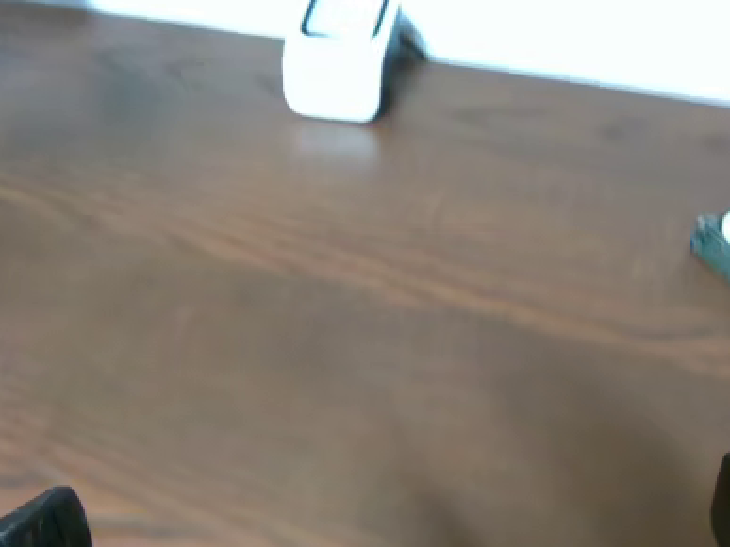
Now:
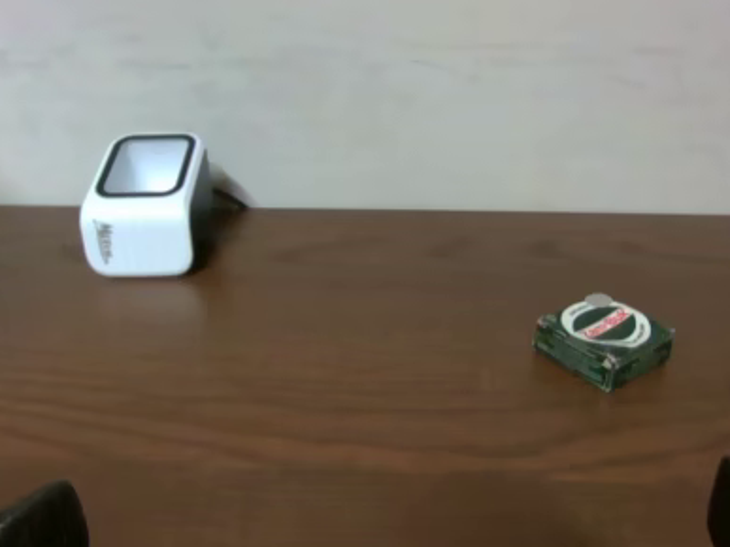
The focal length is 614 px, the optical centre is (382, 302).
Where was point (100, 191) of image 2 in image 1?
[304, 29]
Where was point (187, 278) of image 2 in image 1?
[370, 124]
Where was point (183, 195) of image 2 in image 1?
[379, 44]
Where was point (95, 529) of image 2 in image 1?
[303, 330]
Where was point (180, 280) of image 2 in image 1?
[363, 125]
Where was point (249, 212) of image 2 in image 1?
[427, 63]
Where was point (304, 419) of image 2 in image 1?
[470, 273]
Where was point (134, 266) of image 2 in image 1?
[328, 110]
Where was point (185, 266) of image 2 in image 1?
[372, 115]
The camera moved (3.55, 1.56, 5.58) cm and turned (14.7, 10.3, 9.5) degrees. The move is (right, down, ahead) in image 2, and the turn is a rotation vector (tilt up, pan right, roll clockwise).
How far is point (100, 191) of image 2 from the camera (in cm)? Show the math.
Same point in image 1: (304, 29)
Lens distortion: small
Corrected for the turn = (304, 29) rotated by (-14.7, -10.3, -9.5) degrees = (167, 218)
Parallax in x = 167 - 100 = 67 px
Pixels from centre = 167 - 382 = -215 px
Depth = (focal length × move right - pixels from centre × move ahead) / parallax = (614 × 3.55 - (-215) × 5.58) / 67 = (2179.7 - (-1199.7)) / 67 = 3379.4 / 67 = 50.4 cm
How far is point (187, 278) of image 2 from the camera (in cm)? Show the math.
Same point in image 1: (370, 124)
Lens distortion: small
Corrected for the turn = (370, 124) rotated by (-14.7, -10.3, -9.5) degrees = (244, 297)
Parallax in x = 244 - 187 = 57 px
Pixels from centre = 244 - 382 = -138 px
Depth = (focal length × move right - pixels from centre × move ahead) / parallax = (614 × 3.55 - (-138) × 5.58) / 57 = (2179.7 - (-770.04)) / 57 = 2949.74 / 57 = 51.7 cm
